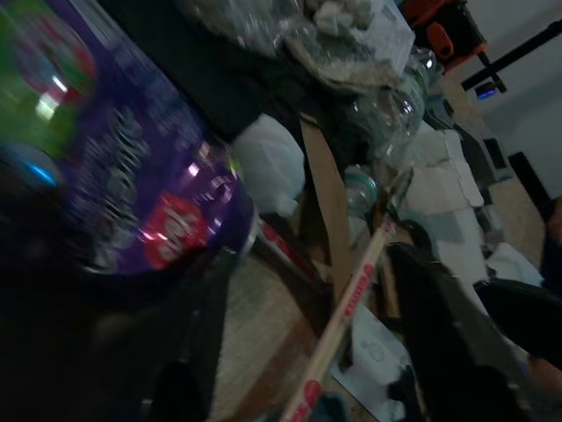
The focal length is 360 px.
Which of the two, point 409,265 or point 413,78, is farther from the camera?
point 413,78

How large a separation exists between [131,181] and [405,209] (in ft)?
0.593

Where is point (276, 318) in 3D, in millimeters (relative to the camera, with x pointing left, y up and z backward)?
(2, -46, -154)

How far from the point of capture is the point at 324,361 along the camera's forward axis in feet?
0.473

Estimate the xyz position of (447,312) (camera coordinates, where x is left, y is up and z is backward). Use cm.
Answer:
(-3.5, -2.1, -7.4)

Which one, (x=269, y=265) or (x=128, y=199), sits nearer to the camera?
(x=128, y=199)

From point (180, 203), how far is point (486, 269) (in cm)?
25.9

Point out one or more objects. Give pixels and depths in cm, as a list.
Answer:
- purple can (132, 201): 9.2 cm

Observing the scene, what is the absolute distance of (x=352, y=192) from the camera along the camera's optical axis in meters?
0.202

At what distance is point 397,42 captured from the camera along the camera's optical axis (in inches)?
9.56

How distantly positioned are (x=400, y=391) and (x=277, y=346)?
0.079 m

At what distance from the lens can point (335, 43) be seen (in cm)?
22.3

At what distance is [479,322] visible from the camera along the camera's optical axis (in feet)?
0.231

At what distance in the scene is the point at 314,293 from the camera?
17.4 centimetres

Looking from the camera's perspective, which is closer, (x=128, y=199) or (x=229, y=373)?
(x=128, y=199)

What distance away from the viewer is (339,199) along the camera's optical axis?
0.178 meters

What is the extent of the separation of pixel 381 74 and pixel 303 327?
15.6cm

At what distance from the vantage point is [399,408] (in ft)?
0.582
